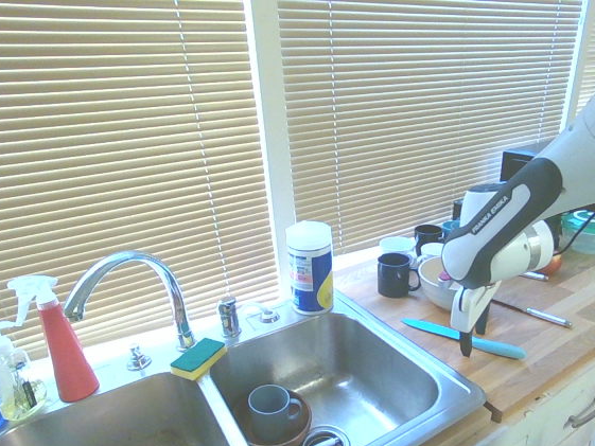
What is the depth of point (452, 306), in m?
0.77
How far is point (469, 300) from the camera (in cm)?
74.9
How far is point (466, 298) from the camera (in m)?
0.75
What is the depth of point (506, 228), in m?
0.56
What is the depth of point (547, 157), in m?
0.51
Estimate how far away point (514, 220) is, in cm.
54.2
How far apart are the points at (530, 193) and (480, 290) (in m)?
0.31
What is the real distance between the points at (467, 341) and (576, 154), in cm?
45.4
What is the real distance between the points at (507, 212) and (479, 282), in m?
0.13
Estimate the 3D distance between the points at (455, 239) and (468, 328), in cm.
20.8
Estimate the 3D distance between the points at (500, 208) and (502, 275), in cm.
13.7
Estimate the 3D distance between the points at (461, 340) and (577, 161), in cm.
45.5
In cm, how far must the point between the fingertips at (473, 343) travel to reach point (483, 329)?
4.2
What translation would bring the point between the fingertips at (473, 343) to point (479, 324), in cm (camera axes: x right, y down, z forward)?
2.0, -3.8, 1.7
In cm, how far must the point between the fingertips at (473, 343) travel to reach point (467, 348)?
6.0
